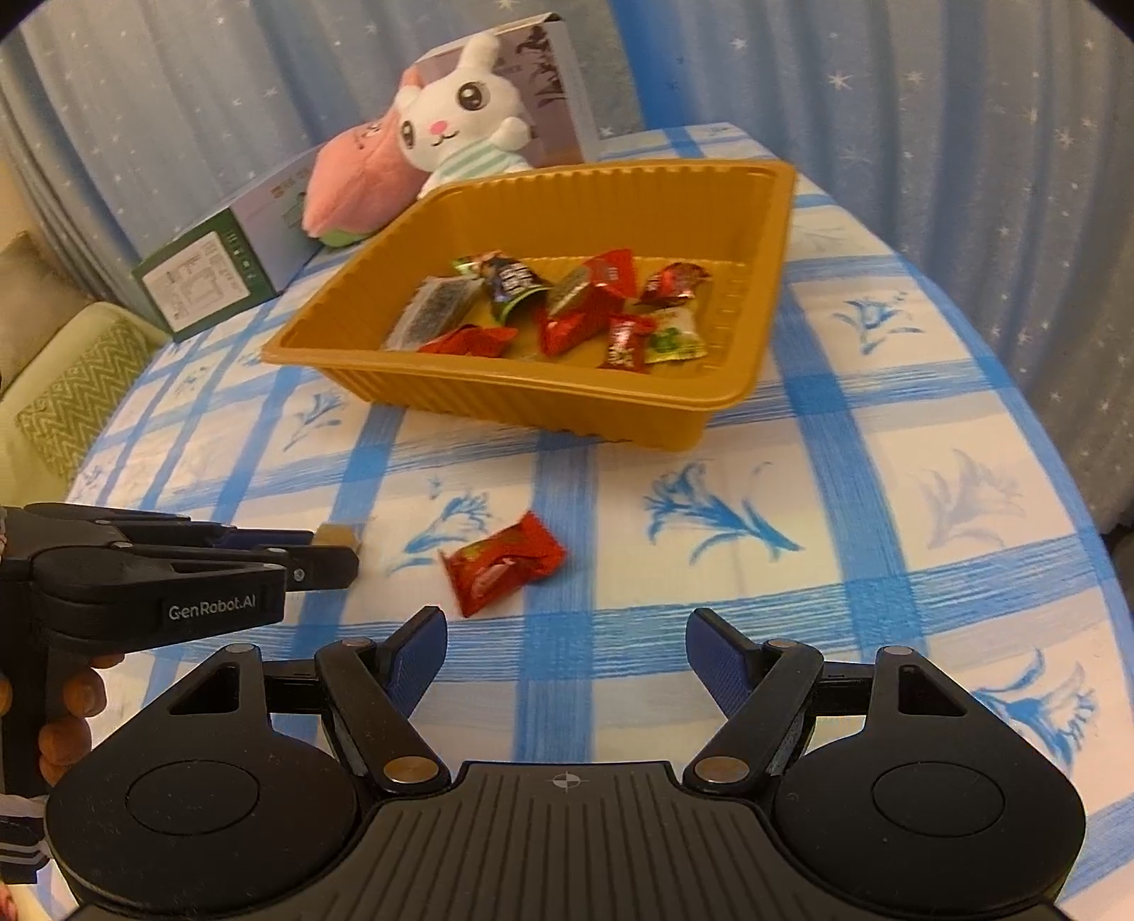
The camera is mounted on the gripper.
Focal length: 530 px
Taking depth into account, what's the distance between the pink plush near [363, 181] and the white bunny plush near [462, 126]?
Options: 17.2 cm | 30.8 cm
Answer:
17.2 cm
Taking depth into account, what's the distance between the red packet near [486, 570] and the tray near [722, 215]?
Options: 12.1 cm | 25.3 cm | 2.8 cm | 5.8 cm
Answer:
25.3 cm
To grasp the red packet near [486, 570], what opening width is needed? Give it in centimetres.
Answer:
2.3 cm
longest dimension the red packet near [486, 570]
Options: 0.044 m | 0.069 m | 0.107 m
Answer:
0.044 m
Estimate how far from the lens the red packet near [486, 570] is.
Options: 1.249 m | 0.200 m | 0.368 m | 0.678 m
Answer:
0.200 m
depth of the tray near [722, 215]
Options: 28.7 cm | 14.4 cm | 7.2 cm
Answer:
28.7 cm
